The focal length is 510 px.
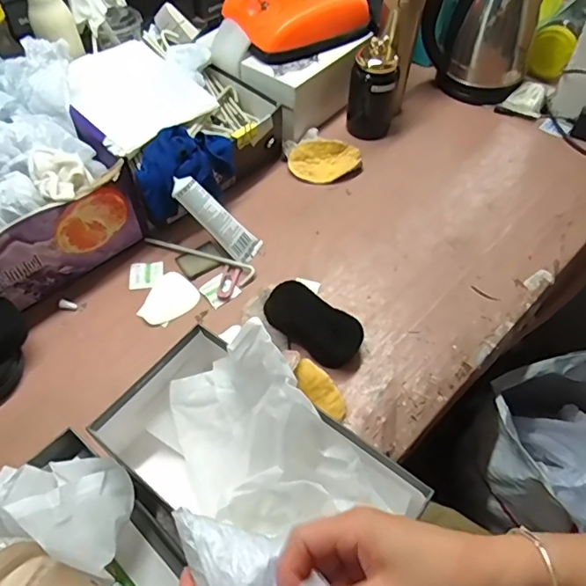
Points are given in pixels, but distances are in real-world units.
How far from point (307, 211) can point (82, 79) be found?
45.6 centimetres

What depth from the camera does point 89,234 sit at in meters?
0.66

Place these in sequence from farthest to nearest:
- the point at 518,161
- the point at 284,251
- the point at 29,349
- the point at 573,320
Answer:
the point at 573,320, the point at 518,161, the point at 284,251, the point at 29,349

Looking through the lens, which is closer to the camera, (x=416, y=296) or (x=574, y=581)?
(x=574, y=581)

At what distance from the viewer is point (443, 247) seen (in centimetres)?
74.9

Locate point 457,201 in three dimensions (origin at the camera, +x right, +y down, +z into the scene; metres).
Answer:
(0.258, -0.143, 0.798)

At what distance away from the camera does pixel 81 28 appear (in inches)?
34.04

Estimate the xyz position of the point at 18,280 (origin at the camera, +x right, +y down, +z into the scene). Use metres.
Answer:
(-0.340, -0.016, 0.630)

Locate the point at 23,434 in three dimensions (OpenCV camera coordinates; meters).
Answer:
(-0.311, 0.163, 0.586)

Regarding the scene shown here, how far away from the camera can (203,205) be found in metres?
0.69

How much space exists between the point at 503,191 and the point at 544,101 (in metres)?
0.24

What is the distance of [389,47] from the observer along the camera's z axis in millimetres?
808

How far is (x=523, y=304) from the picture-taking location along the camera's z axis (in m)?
0.68

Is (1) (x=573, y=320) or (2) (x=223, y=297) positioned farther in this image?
(1) (x=573, y=320)

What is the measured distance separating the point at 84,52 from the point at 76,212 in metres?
0.39

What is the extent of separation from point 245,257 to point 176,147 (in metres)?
0.17

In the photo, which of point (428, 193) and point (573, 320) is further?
point (573, 320)

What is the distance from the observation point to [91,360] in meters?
0.63

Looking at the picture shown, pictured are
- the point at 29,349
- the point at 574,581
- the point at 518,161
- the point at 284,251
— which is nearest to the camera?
the point at 574,581

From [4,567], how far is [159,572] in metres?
0.14

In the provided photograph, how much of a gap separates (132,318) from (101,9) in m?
0.56

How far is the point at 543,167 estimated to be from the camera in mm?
831

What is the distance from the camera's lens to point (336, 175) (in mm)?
816
